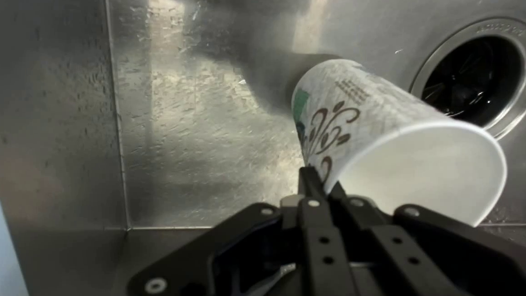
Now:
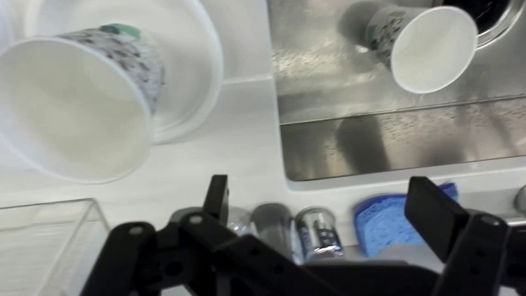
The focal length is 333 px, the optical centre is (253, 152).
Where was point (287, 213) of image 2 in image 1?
out of view
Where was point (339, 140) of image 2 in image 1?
hidden
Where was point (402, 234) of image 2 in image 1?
out of view
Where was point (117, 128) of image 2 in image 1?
out of view
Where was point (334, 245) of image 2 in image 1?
out of view
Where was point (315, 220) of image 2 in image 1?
out of view
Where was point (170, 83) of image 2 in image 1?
out of view
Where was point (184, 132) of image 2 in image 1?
out of view
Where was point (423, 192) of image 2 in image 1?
on the gripper
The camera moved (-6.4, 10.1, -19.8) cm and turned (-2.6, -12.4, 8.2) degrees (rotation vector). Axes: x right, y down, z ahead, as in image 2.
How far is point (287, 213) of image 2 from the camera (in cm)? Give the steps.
In image 1: out of view, so can't triangulate
Depth ~ 36.1 cm
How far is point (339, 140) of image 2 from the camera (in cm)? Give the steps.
In image 1: hidden, so can't triangulate
Depth ~ 45.7 cm
